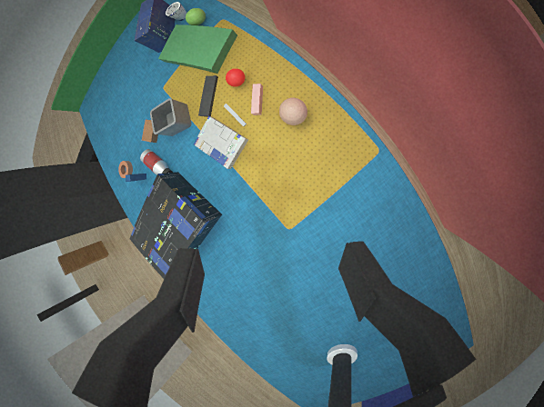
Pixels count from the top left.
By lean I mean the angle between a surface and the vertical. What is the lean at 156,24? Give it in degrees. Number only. 0
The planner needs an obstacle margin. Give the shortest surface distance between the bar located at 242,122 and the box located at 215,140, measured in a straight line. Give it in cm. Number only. 1.9
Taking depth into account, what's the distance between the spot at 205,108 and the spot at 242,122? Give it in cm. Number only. 10.5
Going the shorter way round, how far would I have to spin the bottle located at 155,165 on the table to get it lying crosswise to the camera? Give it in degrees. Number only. 34
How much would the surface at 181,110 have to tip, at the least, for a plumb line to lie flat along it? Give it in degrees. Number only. 0
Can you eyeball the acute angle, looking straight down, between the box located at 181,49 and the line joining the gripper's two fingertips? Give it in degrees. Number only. 28
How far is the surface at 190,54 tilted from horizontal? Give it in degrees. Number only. 0
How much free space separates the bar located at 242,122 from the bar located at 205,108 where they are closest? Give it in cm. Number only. 3.2
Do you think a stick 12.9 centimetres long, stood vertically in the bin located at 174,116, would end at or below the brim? No.
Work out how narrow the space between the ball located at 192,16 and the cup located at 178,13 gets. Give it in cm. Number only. 3.6
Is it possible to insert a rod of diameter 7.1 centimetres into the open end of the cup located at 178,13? No.
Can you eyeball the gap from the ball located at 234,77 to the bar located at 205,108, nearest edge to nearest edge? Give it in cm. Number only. 3.8
